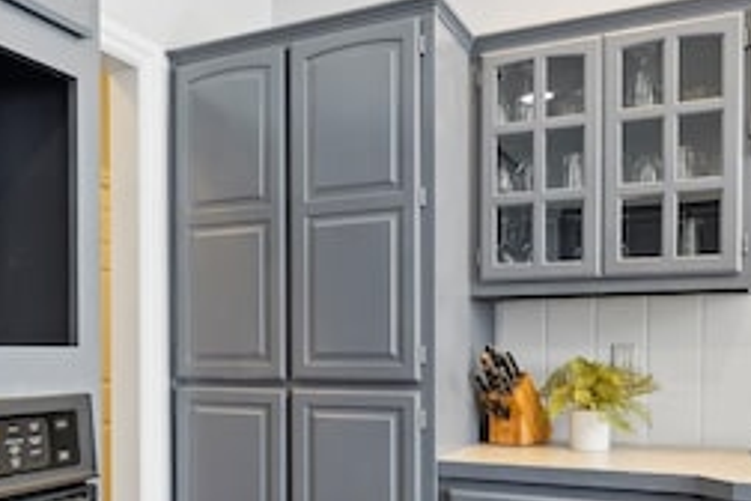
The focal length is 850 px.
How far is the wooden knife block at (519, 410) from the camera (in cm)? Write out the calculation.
Opposite edges: (523, 373), (523, 447)
True size: about 22.9 cm
Size in pixels = 447 - 373 = 74 px
Distance = focal length * true size / size in pixels = 850 * 22.9 / 74 = 263.0 cm
